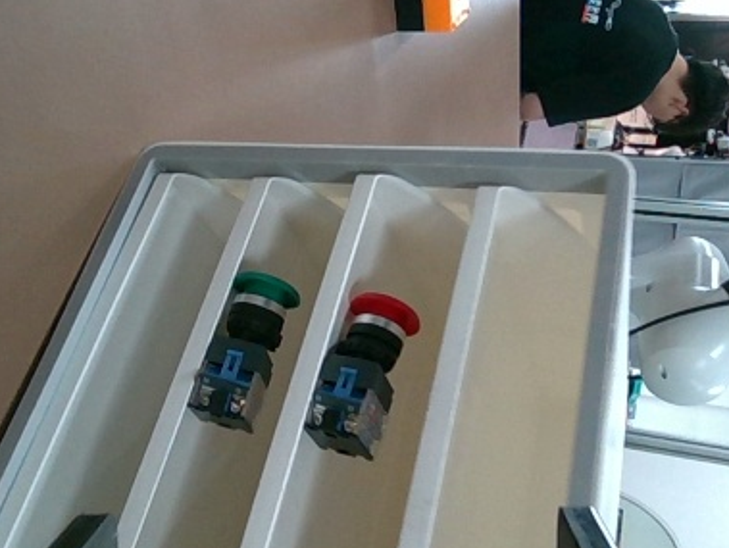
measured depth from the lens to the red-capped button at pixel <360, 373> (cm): 36.5
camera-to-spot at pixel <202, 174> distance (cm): 45.0
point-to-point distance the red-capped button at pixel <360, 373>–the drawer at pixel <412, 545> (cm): 8.7
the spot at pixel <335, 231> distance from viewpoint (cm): 43.4
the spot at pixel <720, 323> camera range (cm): 105.4
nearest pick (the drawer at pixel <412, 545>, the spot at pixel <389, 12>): drawer at pixel <412, 545>
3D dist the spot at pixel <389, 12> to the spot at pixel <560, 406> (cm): 59.8
